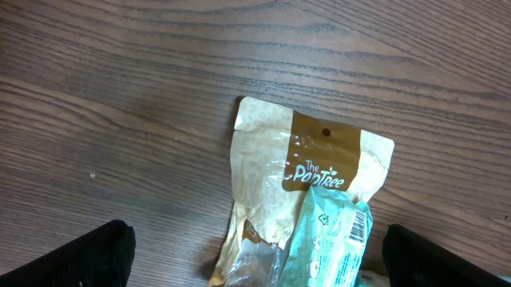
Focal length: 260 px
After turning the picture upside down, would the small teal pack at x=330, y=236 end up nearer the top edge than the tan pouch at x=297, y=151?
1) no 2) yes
2)

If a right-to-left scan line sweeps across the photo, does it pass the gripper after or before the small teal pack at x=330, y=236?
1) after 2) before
1)

